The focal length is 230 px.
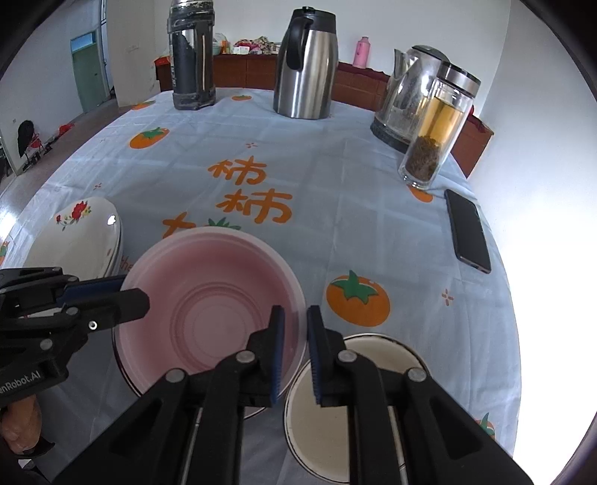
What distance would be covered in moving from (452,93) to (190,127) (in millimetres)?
461

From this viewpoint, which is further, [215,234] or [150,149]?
[150,149]

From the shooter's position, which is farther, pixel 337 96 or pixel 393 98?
pixel 337 96

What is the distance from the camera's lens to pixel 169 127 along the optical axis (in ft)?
1.252

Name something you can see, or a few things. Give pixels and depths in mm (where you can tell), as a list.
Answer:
- electric kettle [407,93]: 326 mm
- glass tea bottle [437,127]
- white flowered plate [82,239]
- steel carafe [306,63]: 318 mm
- black phone [468,231]: 274 mm
- table [336,224]: 255 mm

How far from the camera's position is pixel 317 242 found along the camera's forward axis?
0.778 ft

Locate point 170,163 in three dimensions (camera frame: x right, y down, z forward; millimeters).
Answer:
(-189, -144, 301)

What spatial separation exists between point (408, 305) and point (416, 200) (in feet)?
0.596

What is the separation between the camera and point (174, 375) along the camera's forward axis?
0.064 m

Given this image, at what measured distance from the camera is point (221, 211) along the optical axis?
0.814 feet

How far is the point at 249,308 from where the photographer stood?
16.1 centimetres

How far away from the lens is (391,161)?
363mm

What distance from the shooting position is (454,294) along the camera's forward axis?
217mm

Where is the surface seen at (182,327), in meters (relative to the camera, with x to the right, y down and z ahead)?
(-0.081, 0.054, 0.150)

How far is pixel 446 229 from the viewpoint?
0.914ft

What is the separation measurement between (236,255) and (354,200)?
0.192 metres

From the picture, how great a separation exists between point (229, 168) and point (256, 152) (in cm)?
6.0

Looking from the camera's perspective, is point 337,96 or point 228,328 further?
point 337,96
